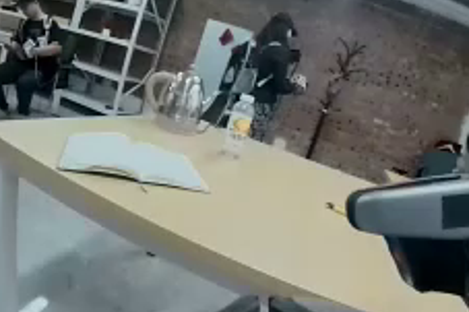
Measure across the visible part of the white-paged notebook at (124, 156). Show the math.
Real size ~ 28.1 cm
Edges: (65, 147), (193, 168)
Size in pixels = sqrt((193 - 65)**2 + (168 - 147)**2) = 130 px
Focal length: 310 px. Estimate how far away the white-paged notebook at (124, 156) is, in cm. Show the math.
Distance from the camera = focal length * real size / size in pixels = 310 * 28.1 / 130 = 67.0 cm
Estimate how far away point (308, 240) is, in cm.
54.7
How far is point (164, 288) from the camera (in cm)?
135.7
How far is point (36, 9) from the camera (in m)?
2.41
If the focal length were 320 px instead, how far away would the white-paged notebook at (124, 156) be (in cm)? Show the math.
Distance from the camera = focal length * real size / size in pixels = 320 * 28.1 / 130 = 69.2 cm
